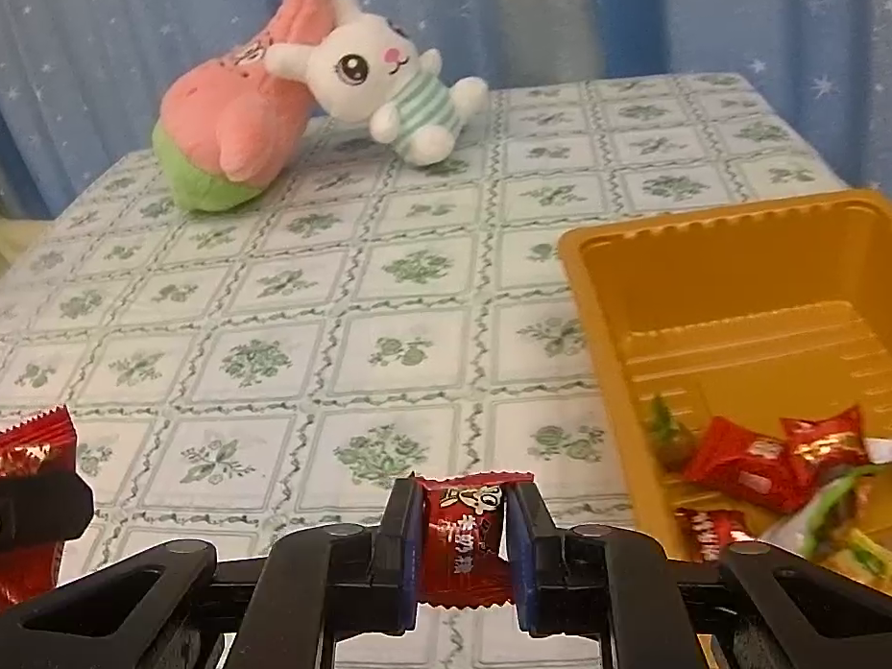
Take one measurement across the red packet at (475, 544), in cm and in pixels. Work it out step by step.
True size ~ 2.5 cm
Edges: (472, 475), (478, 607)
Apparent size = sqrt((478 - 472)**2 + (607 - 475)**2) = 132 px
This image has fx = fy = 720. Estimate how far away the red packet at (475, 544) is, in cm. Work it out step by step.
Distance from the camera = focal length * true size / apparent size = 720 * 2.5 / 132 = 13.6 cm
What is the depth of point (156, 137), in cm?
63.6
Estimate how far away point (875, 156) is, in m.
0.815
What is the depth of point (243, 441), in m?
0.413
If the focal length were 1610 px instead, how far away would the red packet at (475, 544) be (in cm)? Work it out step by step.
Distance from the camera = focal length * true size / apparent size = 1610 * 2.5 / 132 = 30.5 cm
